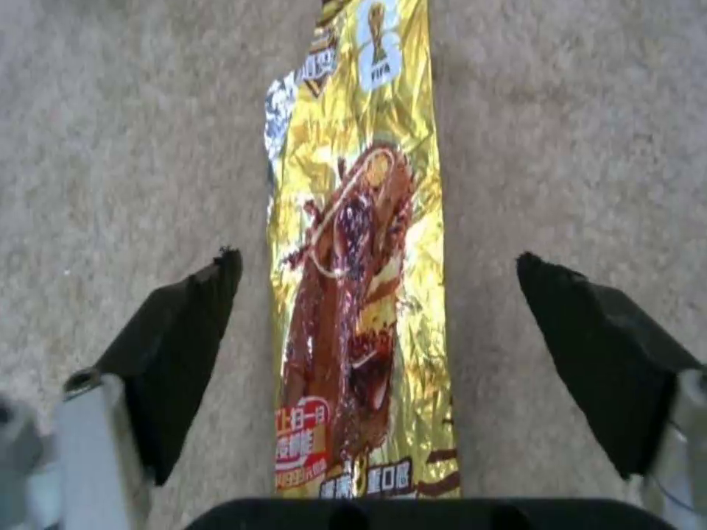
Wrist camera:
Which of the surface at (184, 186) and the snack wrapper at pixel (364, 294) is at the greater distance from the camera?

surface at (184, 186)

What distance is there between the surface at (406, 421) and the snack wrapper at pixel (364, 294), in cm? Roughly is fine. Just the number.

4

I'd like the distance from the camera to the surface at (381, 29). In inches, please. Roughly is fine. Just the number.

6

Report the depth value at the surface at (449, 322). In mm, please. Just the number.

139

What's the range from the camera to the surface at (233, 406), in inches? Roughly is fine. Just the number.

5

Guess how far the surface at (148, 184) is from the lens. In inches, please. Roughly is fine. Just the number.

6

